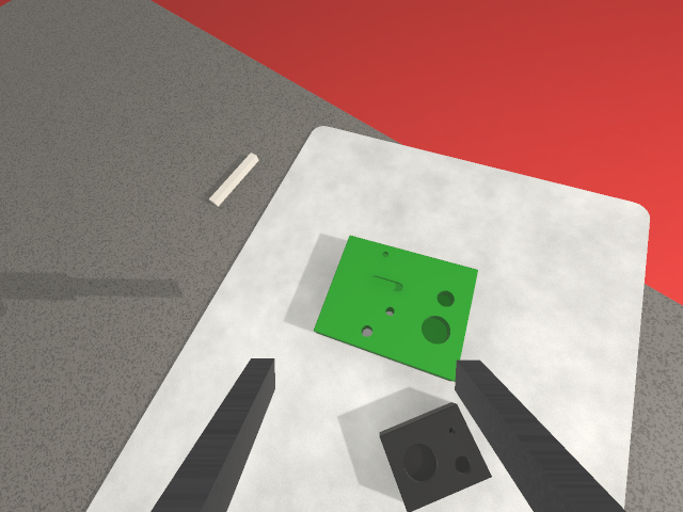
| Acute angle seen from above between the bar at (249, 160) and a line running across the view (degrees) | 57 |
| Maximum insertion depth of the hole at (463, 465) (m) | 0.005 |
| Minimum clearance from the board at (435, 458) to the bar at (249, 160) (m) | 0.272 |
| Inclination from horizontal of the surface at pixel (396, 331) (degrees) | 0 |
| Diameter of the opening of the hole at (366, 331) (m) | 0.009 |
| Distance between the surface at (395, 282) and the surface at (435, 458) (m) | 0.128 |
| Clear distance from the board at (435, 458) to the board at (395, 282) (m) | 0.015 |
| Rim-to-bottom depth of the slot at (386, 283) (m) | 0.003 |
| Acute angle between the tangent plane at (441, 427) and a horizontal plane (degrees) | 0 |
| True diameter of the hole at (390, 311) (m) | 0.007 |
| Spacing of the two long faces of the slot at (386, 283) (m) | 0.008 |
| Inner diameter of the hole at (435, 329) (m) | 0.022 |
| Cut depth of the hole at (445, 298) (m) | 0.014 |
